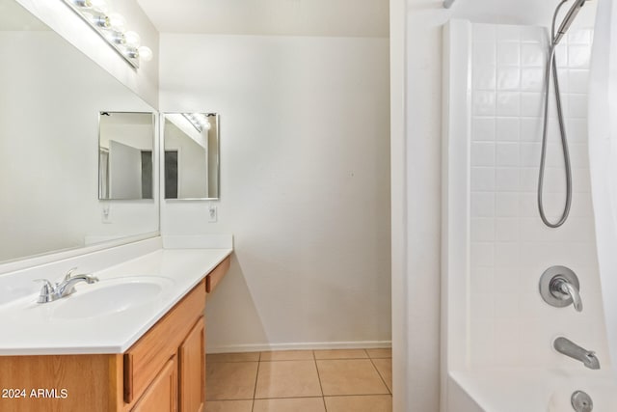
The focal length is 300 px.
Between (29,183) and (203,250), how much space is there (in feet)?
3.83

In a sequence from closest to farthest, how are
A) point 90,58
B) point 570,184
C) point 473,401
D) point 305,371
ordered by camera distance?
point 473,401, point 570,184, point 90,58, point 305,371

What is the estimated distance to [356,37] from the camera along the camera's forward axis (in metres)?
2.32

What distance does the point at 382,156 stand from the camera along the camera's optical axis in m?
2.36

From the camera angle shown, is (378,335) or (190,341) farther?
(378,335)

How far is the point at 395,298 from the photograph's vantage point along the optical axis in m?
1.33

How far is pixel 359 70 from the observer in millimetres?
2332

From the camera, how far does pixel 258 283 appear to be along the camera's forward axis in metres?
2.32

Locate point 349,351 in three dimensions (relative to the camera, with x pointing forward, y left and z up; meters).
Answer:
(2.32, -0.31, -1.11)

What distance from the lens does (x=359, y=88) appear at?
2336 millimetres

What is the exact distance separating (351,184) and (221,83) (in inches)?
48.9

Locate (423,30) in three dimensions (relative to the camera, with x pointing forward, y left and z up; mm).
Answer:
(1211, -459, 699)

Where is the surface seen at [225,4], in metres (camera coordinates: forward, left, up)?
(1.96, 0.54, 1.30)

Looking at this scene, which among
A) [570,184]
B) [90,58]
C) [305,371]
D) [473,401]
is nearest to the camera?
[473,401]

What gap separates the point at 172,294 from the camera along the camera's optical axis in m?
1.06

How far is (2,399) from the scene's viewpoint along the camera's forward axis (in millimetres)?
688

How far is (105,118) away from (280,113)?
1125 millimetres

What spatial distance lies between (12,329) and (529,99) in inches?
73.5

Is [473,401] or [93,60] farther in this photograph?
[93,60]

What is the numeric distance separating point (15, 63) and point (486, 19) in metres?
1.78

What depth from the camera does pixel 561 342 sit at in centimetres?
118

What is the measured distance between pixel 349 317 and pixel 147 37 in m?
2.48

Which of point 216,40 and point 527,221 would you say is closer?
point 527,221
